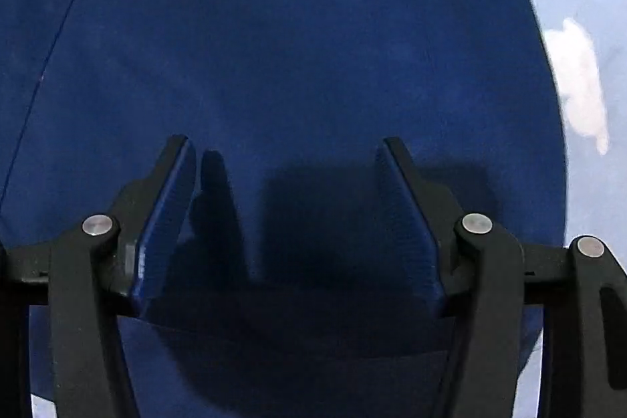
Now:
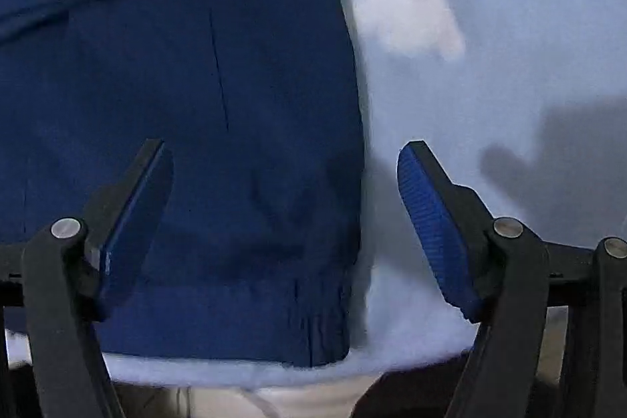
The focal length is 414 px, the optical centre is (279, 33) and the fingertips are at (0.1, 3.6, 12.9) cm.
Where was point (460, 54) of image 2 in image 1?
[607, 152]
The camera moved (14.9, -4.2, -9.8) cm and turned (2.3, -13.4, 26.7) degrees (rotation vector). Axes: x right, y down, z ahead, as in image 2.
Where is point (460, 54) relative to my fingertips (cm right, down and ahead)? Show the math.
Same point in image 1: (607, 152)
Lens distortion: too large to triangulate
Depth by eye ≈ 22.9 cm
Right of the camera ≈ 10.8 cm
Down from the camera ≈ 1.2 cm
Offset = (right, down, depth) − fingertips = (10.8, 1.2, 22.9) − (0.1, 3.6, 12.9) = (10.7, -2.4, 10.0) cm
Would the fingertips close on that exact spot? no
